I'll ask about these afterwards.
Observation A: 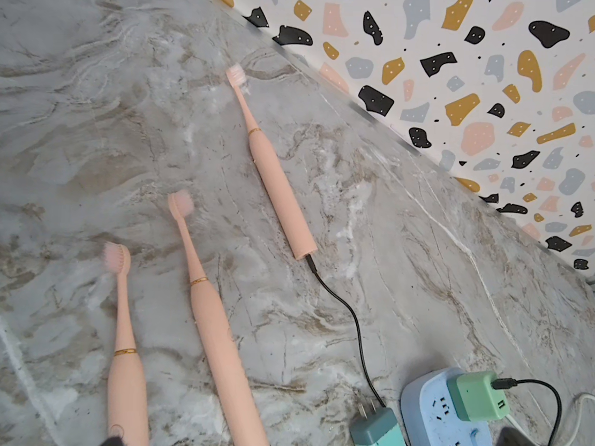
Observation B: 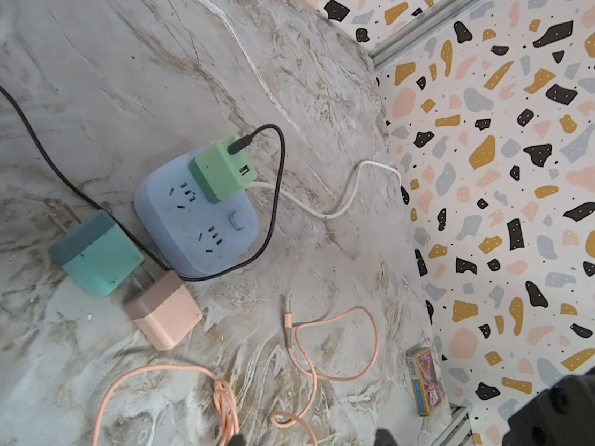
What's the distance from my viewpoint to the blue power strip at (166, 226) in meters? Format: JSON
{"answer_m": 0.29}

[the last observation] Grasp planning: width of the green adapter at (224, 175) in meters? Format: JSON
{"answer_m": 0.05}

